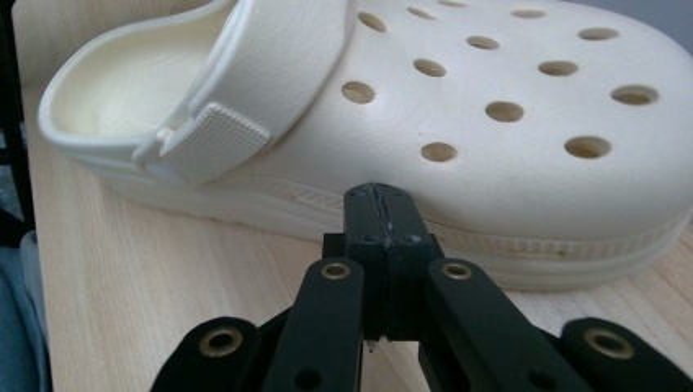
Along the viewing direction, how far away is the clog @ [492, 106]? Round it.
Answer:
The camera is 0.10 m from the clog @ [492, 106].
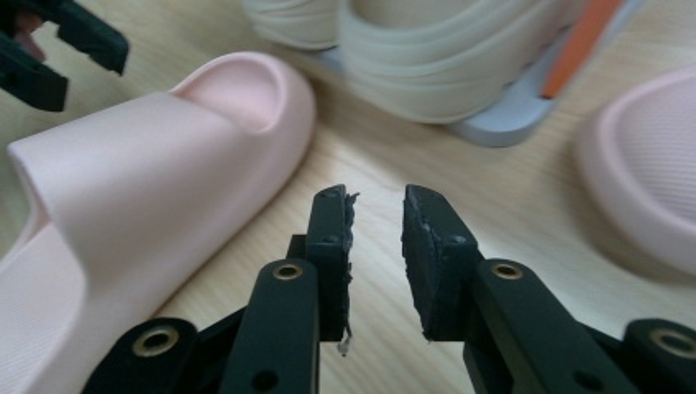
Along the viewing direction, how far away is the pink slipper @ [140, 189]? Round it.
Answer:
The camera is 0.15 m from the pink slipper @ [140, 189].
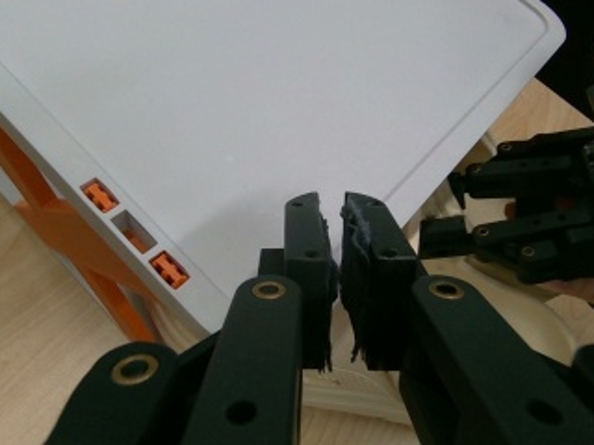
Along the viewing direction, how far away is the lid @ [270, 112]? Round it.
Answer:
The camera is 0.13 m from the lid @ [270, 112].
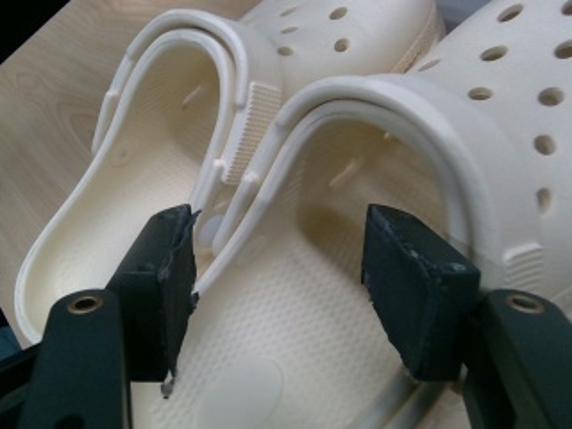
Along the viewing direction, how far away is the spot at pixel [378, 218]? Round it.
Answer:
The camera is 0.09 m from the spot at pixel [378, 218].
